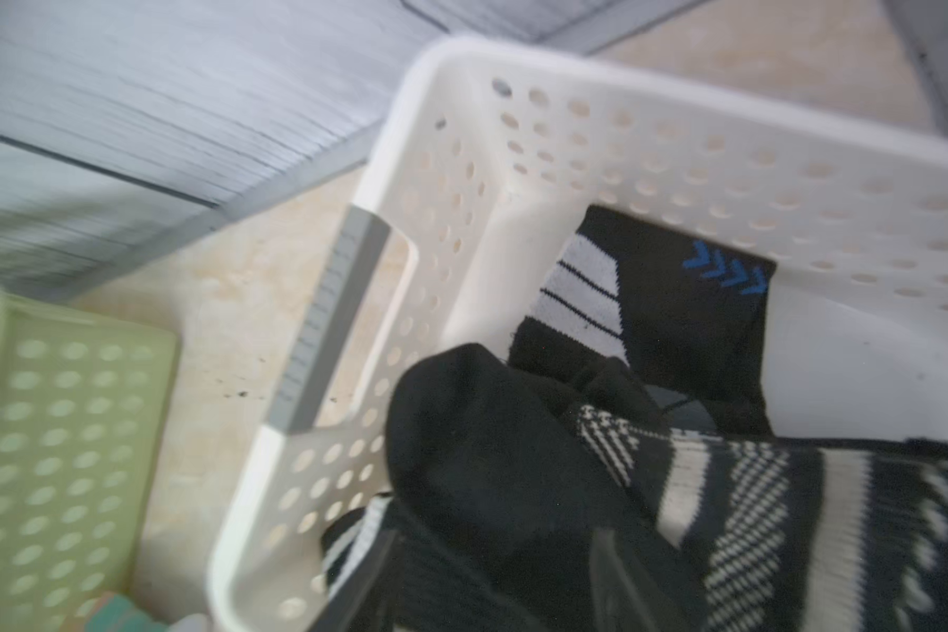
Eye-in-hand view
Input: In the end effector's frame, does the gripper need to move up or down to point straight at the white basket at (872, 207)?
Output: up
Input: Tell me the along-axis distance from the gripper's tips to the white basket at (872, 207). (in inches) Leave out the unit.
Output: 2.0
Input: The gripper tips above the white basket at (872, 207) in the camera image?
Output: no
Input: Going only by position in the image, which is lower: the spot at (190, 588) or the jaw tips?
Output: the spot at (190, 588)
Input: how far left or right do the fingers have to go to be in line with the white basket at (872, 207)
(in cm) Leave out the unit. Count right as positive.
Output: 11.3
